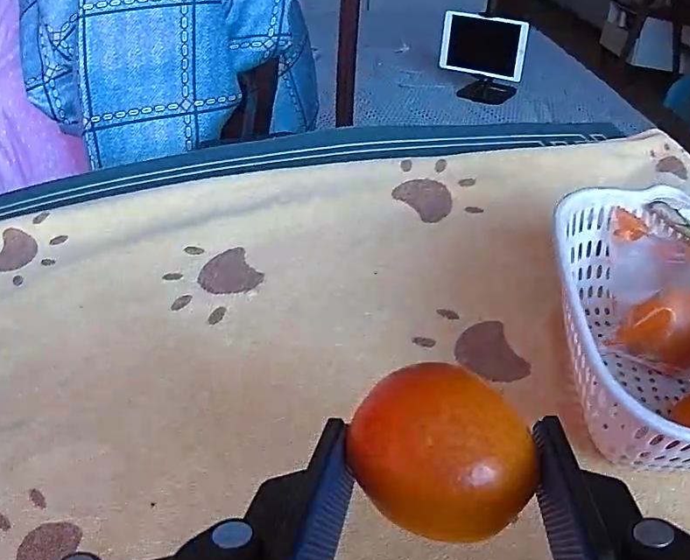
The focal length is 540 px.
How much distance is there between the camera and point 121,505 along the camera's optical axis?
0.219 metres

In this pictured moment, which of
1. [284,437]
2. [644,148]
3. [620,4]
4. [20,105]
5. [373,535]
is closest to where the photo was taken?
[373,535]

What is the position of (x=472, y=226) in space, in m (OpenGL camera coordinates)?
(0.088, 0.038, -0.367)

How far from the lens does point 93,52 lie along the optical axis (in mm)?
512

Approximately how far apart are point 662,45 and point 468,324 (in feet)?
10.881

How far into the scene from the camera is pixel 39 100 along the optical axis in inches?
24.05

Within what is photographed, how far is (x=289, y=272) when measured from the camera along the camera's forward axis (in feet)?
1.086

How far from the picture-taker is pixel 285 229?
0.359m

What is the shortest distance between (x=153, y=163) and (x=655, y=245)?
0.393 meters

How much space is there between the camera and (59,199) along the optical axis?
1.293ft

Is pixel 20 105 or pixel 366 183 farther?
pixel 20 105

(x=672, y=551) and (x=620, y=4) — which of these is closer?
(x=672, y=551)

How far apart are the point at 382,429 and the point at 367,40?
1.986 m

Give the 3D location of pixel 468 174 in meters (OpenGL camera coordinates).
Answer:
(0.093, 0.081, -0.400)

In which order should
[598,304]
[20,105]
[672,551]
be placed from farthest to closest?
1. [20,105]
2. [598,304]
3. [672,551]

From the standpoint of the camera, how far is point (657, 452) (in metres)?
0.182

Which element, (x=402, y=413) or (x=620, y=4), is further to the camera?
(x=620, y=4)

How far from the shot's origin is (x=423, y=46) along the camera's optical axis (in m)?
1.804

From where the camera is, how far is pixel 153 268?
13.13 inches

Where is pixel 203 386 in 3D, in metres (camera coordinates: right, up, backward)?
(-0.074, -0.054, -0.269)

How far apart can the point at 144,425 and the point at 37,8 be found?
643 mm

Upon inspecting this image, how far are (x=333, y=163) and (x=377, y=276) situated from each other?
120 millimetres

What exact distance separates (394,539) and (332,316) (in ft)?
0.436
